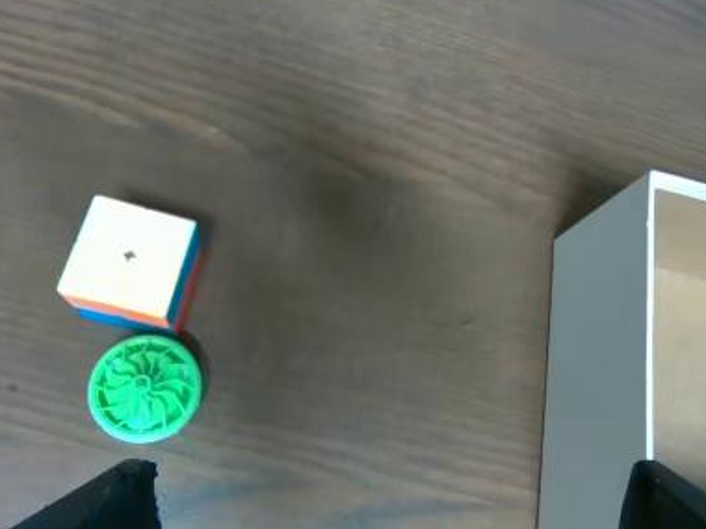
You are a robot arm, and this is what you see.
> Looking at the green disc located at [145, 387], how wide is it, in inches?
2.0 inches
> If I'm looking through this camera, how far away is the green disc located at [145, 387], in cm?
28.7 centimetres
